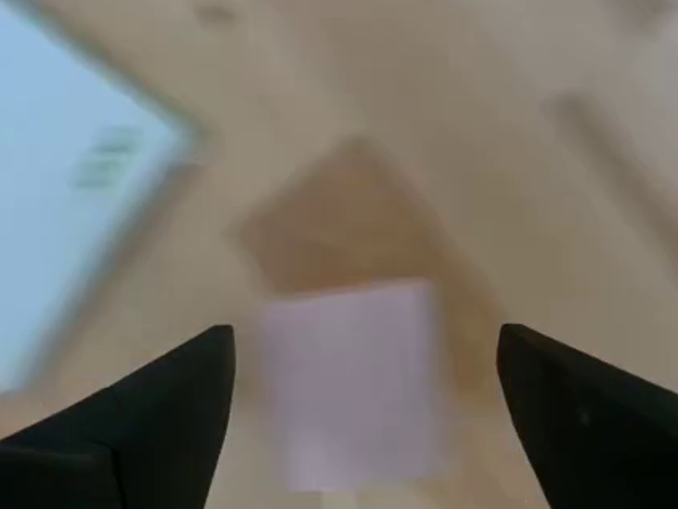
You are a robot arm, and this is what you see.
Estimate, in the real 3D scene, the distance from point (x=493, y=189) to point (x=122, y=147).
A: 2 inches
B: 4 inches
C: 7 inches
=> B: 4 inches
Distance of point (x=80, y=313) relative to the pink block at pixel (x=353, y=385)?
A: 3 inches
B: 2 inches
C: 11 inches
D: 6 inches
=> A: 3 inches
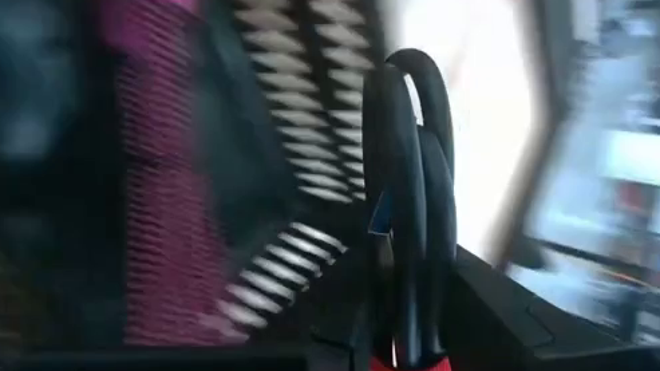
Estimate, in the real 3D scene, the distance from point (x=463, y=261) to point (x=237, y=95).
A: 2 inches
B: 4 inches
=> B: 4 inches
Distance of point (x=494, y=97) relative to point (x=473, y=240)?
A: 2 inches
B: 4 inches
C: 14 inches
D: 8 inches
=> B: 4 inches
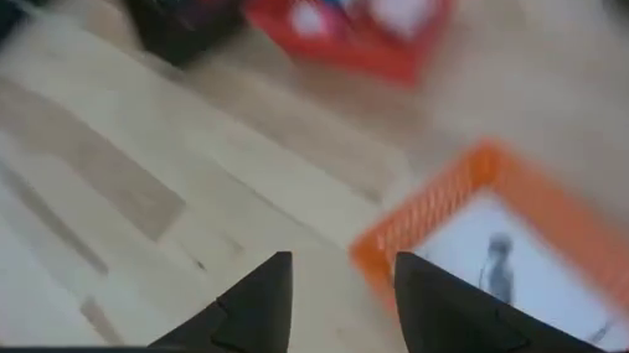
Estimate, in the real 3D scene, the distance from point (x=355, y=26) to point (x=516, y=279).
A: 2 inches
B: 6 inches
C: 10 inches
D: 4 inches
=> C: 10 inches
Distance of point (x=479, y=273) relative to point (x=406, y=8)?
A: 8 inches
B: 5 inches
C: 13 inches
=> A: 8 inches
